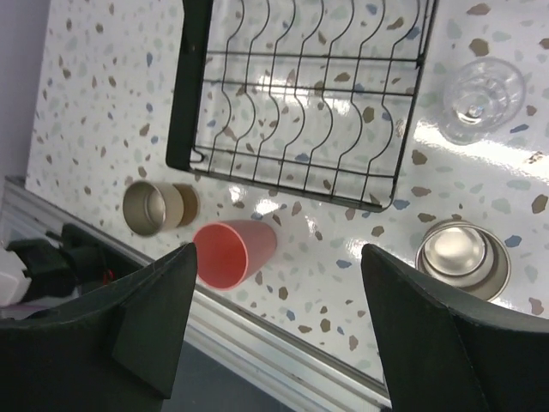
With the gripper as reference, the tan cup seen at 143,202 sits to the left.
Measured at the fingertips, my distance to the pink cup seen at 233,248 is 30 cm.
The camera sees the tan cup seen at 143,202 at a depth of 48 cm.
